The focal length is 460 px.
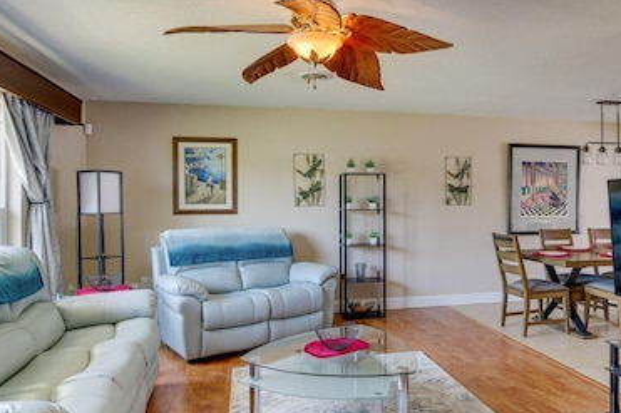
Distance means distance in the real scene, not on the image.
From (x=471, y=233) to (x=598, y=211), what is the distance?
71.5 inches

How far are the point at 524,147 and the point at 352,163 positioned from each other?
2235 mm

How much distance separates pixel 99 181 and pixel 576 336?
4.50 meters

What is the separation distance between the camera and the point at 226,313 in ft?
12.3

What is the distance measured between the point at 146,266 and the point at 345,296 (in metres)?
2.12

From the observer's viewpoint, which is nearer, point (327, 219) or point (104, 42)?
point (104, 42)

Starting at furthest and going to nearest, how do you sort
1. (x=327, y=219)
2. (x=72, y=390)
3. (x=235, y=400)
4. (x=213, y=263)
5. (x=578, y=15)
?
1. (x=327, y=219)
2. (x=213, y=263)
3. (x=235, y=400)
4. (x=578, y=15)
5. (x=72, y=390)

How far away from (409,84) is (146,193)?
2905mm

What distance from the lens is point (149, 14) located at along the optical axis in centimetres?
264

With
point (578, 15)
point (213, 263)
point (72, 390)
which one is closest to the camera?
point (72, 390)

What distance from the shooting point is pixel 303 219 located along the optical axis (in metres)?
5.25

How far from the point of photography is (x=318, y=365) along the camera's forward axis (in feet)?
8.26

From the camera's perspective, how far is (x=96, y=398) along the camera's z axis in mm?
1974

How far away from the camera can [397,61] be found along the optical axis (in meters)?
3.36

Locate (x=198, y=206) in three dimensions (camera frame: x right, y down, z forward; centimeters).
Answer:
(-117, 0, 508)

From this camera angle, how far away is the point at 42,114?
3.93m

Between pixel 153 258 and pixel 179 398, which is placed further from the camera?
pixel 153 258

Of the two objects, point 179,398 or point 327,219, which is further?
point 327,219

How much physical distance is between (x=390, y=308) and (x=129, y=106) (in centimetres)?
359

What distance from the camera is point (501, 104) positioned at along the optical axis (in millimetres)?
4774

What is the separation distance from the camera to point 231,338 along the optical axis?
3795 millimetres

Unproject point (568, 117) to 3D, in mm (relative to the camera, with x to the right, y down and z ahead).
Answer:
(3252, -1114, 5474)

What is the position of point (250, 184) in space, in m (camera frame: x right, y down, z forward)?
(-0.63, -0.24, 5.14)
